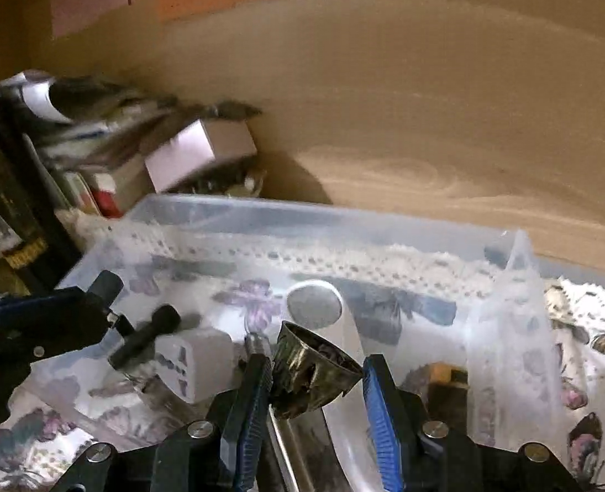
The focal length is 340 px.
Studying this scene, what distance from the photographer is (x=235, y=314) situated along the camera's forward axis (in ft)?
0.765

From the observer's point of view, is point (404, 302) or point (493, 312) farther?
point (404, 302)

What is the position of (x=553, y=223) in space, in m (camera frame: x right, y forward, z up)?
(0.223, 0.246, 0.027)

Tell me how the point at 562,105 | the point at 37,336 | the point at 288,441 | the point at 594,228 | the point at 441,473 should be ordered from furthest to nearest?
the point at 594,228 > the point at 562,105 > the point at 288,441 > the point at 37,336 > the point at 441,473

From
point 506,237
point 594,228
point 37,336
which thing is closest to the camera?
point 37,336

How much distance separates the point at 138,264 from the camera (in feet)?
0.897

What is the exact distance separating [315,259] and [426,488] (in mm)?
207

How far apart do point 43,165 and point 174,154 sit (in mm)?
129

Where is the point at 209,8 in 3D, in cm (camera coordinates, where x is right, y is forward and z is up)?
(-8.1, 23.8, 20.9)

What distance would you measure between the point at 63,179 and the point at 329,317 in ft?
0.878

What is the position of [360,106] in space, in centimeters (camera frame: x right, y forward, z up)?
(4.6, 25.9, 11.4)

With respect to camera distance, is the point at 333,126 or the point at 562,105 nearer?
the point at 562,105

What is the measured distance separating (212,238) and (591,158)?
316 mm

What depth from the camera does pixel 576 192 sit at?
0.220 metres

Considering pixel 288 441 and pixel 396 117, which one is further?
pixel 396 117

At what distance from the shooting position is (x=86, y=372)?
0.643 feet

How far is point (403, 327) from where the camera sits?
0.210 meters

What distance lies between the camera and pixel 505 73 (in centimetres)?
19.6

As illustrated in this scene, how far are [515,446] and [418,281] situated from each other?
13.4 centimetres

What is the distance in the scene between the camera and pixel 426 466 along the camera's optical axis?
0.062 m

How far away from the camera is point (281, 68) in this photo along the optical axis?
0.849 ft

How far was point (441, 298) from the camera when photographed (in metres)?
0.224

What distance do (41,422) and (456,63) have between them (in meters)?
0.395
